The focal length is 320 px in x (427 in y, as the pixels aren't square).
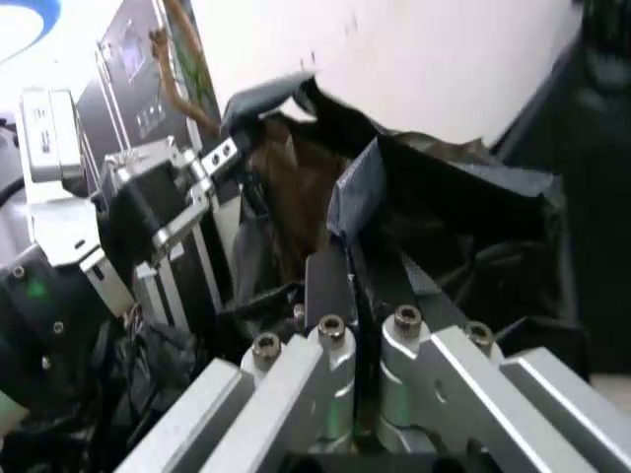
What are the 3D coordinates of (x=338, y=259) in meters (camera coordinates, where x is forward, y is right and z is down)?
(0.120, 0.010, 0.006)

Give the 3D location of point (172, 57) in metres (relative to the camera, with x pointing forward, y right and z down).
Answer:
(1.209, -0.531, -0.518)

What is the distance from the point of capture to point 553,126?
0.388 meters

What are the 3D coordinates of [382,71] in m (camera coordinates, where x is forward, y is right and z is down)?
(0.545, 0.120, -0.215)

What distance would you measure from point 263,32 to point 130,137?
149.2 centimetres

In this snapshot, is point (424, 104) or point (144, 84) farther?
point (144, 84)

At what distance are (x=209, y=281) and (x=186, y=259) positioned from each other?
110mm

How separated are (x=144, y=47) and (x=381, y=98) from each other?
140.2cm

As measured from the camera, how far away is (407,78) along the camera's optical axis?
1.713 ft

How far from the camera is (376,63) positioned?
1.799 feet

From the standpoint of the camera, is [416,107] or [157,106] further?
[157,106]

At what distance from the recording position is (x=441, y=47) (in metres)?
0.478

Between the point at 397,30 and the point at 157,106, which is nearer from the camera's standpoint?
the point at 397,30

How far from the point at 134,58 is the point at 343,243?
6.041ft

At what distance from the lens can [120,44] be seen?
1.631m

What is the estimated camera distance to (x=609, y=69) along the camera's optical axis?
0.350 meters

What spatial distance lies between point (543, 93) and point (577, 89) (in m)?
0.032

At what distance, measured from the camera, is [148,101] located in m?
1.615

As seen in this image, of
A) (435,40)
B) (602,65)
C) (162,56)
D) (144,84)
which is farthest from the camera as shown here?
(144,84)

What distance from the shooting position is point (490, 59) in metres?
0.443

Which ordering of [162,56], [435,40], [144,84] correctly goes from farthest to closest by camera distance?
[144,84] > [162,56] > [435,40]

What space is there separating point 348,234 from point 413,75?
1.515 ft

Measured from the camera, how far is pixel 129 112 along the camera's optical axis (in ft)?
5.799
